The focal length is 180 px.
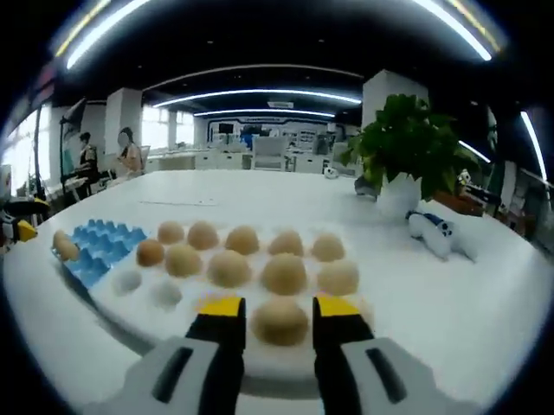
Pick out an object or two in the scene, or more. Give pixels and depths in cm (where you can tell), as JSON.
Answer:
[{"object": "potted plant", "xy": [407, 147], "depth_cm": 30.2}, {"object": "white tray", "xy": [130, 303]}, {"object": "blue egg tray", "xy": [95, 241]}, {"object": "white table", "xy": [485, 294]}]

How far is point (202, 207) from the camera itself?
42.4 centimetres

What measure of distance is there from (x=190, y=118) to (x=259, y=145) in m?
5.045

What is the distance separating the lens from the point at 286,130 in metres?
6.004

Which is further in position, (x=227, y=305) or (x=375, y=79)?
(x=375, y=79)

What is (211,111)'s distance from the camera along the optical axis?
5.494 metres

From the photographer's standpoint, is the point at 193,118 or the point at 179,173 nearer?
the point at 179,173

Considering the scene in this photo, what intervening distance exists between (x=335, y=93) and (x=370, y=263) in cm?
501.8

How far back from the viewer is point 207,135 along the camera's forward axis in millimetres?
6018

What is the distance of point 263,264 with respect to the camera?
18.0cm

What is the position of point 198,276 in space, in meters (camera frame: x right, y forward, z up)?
(-0.078, 0.157, -0.061)

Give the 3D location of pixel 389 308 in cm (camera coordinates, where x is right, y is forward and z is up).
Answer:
(12.0, 15.2, -10.3)

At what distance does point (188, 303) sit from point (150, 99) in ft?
19.984

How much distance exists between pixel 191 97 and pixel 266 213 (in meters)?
5.495

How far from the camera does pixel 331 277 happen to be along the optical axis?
5.97 inches

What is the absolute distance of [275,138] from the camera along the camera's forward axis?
7.688ft

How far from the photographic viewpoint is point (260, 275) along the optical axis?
0.532 ft

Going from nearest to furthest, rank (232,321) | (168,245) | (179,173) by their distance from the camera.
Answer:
1. (232,321)
2. (168,245)
3. (179,173)
